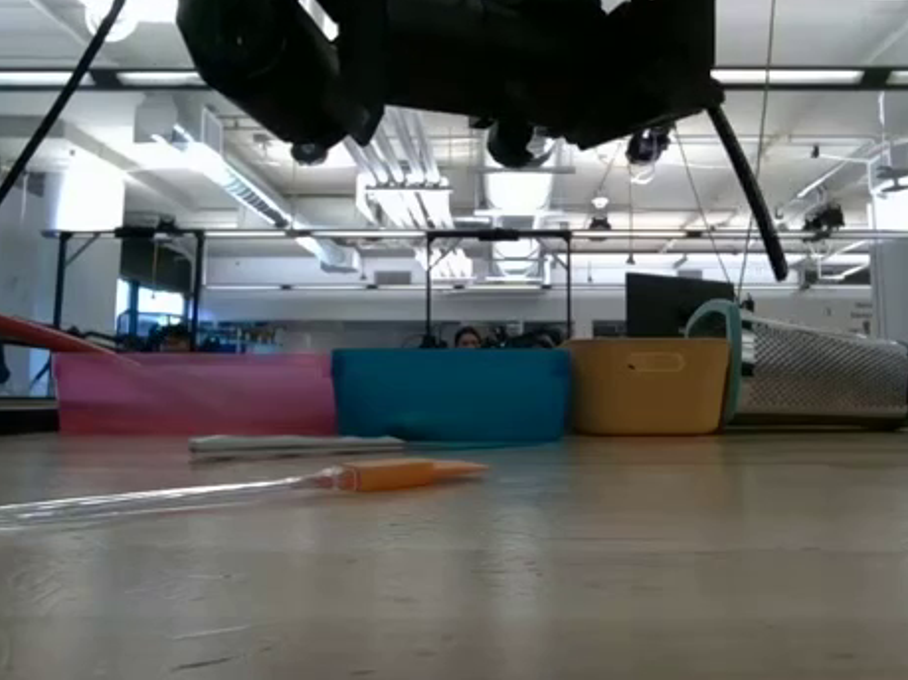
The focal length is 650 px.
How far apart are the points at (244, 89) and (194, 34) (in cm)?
3.3
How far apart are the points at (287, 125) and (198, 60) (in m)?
0.052
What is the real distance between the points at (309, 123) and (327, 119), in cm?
1.0
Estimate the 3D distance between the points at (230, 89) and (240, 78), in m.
0.010
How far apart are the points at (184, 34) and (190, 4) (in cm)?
1.4
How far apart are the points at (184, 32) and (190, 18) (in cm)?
0.7
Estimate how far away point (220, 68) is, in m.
0.291
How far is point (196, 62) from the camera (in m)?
0.294
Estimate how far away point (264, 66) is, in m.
0.292
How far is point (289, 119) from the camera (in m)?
0.329
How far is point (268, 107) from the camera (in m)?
0.315
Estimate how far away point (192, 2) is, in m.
0.298
